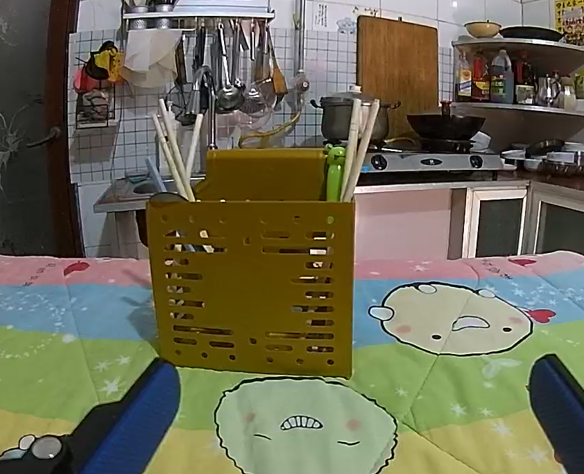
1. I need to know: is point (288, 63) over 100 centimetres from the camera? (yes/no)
Yes.
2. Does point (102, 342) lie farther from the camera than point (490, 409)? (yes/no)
Yes.
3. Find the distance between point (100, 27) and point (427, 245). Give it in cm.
Around 151 centimetres.
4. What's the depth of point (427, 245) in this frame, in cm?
Around 146 centimetres.
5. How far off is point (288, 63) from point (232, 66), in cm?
Around 25 centimetres.
